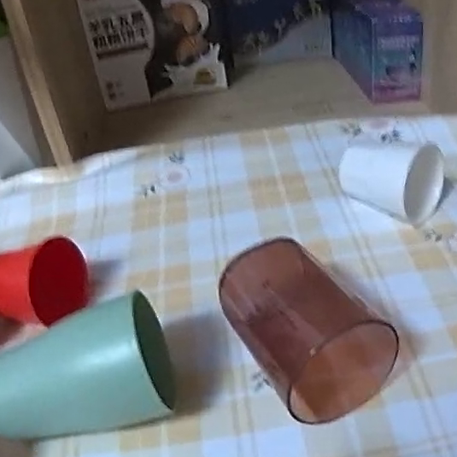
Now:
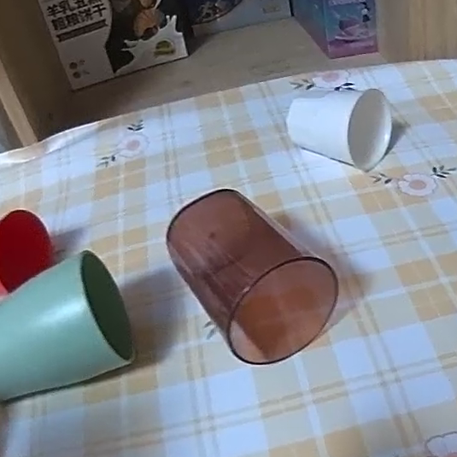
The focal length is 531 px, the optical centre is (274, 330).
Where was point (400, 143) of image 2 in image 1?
[449, 200]
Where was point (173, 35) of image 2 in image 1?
[215, 64]
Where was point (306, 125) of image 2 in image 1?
[360, 176]
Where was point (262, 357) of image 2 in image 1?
[313, 415]
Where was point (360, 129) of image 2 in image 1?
[415, 184]
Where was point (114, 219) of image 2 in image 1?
[154, 253]
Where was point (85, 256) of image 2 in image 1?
[136, 297]
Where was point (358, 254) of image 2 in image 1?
[410, 312]
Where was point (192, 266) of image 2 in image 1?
[245, 314]
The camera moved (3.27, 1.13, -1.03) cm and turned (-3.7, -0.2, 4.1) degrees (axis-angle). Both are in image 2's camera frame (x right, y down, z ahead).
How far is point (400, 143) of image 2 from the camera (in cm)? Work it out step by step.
In image 1: (449, 200)
Lens distortion: too large to triangulate
Estimated depth ≈ 42.6 cm
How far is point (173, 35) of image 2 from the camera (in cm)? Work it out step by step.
In image 1: (215, 64)
Lens distortion: too large to triangulate
Estimated depth ≈ 62.8 cm
